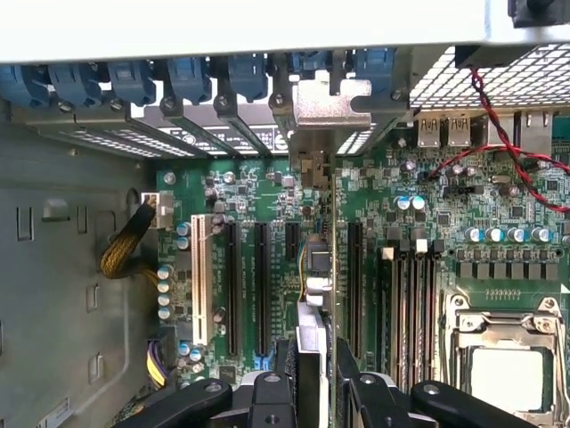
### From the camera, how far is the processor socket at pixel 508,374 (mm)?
220

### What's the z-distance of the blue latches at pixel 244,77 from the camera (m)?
0.113

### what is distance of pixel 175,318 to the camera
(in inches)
9.7

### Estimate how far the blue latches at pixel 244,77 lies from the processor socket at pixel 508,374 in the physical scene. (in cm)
23.7

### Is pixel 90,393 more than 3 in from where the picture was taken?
yep

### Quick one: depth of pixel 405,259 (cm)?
22.2

